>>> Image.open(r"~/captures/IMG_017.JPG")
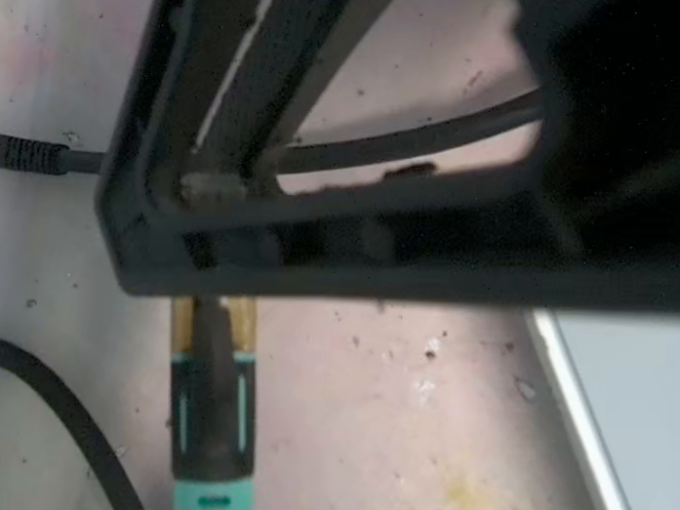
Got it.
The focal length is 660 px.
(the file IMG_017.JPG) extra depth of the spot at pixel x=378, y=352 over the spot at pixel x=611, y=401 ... 3 cm
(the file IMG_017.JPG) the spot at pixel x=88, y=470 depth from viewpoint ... 17 cm
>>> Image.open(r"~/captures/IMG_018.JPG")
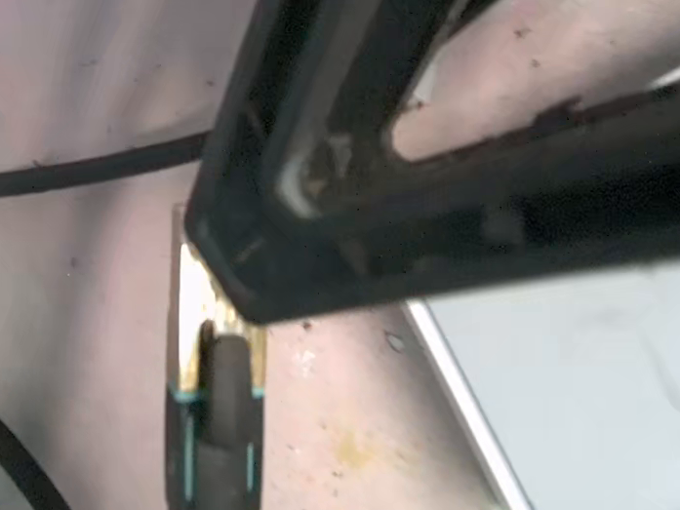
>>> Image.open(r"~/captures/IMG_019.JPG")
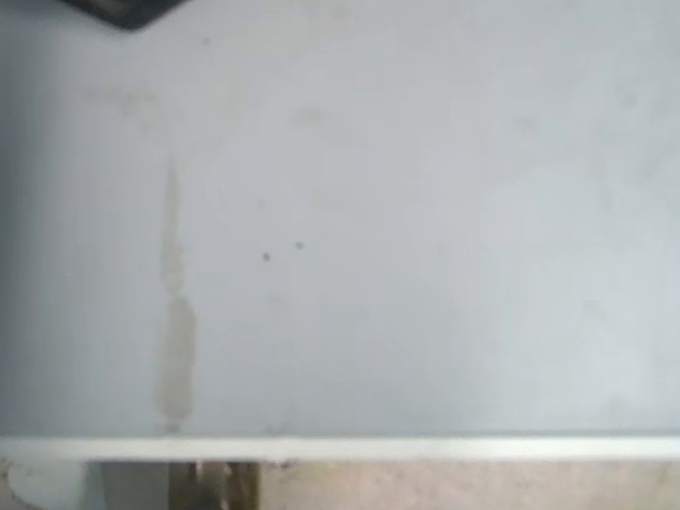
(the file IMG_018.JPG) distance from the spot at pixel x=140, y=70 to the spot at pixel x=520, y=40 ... 10 cm
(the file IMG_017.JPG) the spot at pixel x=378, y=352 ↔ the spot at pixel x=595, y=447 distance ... 5 cm
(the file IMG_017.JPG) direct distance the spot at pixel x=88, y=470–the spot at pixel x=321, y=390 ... 7 cm
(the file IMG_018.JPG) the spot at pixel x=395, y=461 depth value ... 16 cm
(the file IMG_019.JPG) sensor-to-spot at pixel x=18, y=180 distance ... 7 cm
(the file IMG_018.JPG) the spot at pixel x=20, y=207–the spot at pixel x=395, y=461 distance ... 11 cm
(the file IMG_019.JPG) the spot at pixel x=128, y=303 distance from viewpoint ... 8 cm
